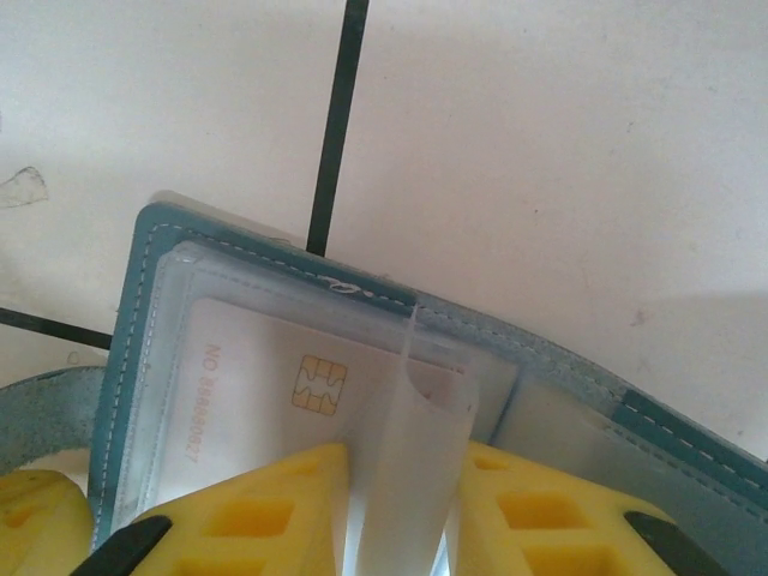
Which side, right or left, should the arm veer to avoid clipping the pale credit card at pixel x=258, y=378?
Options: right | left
right

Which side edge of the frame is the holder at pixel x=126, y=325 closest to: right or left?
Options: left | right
left

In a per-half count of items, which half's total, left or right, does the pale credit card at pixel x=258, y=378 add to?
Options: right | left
left

